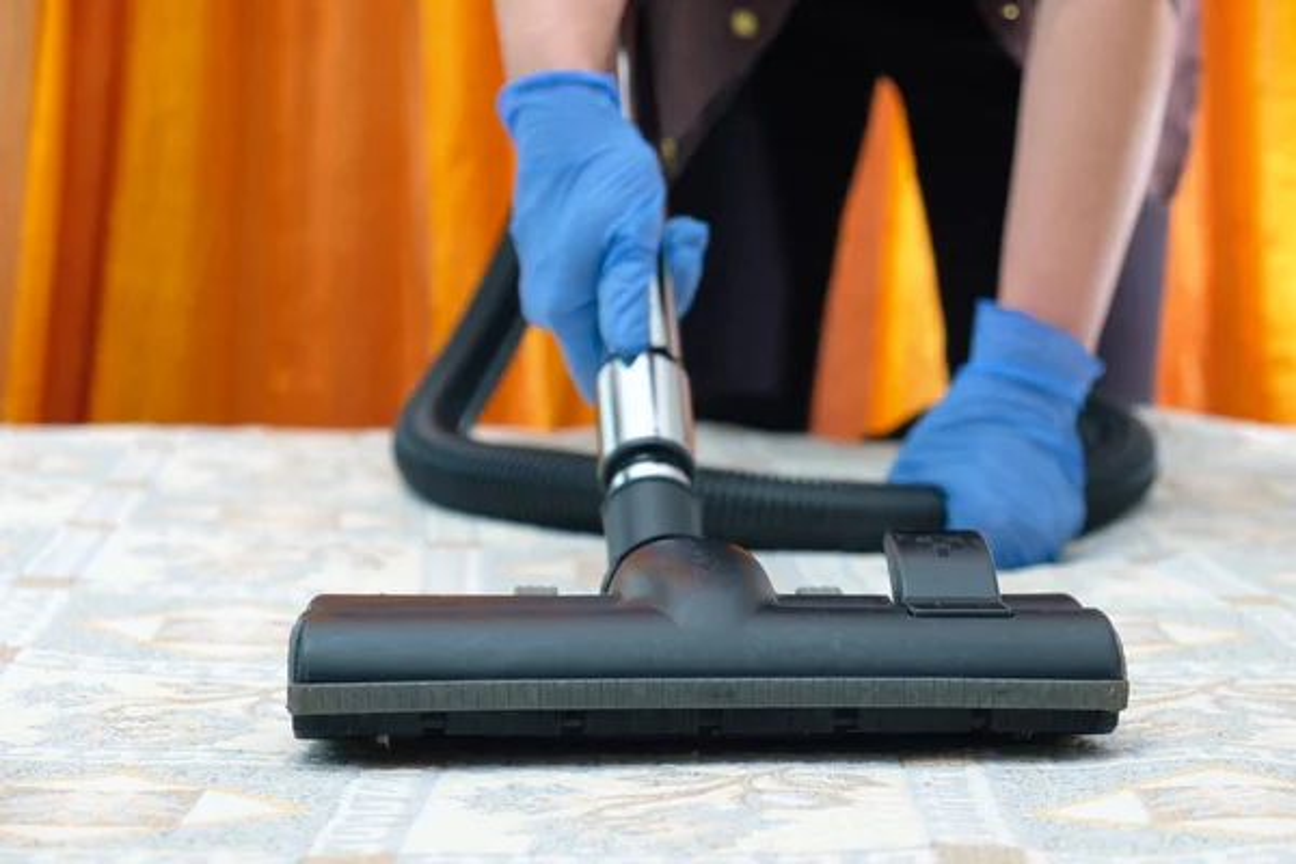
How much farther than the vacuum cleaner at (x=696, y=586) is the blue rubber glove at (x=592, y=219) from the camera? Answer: approx. 9.1 in
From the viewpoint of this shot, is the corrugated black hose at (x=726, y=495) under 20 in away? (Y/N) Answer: N
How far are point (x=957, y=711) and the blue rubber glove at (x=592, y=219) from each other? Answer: approx. 13.3 in
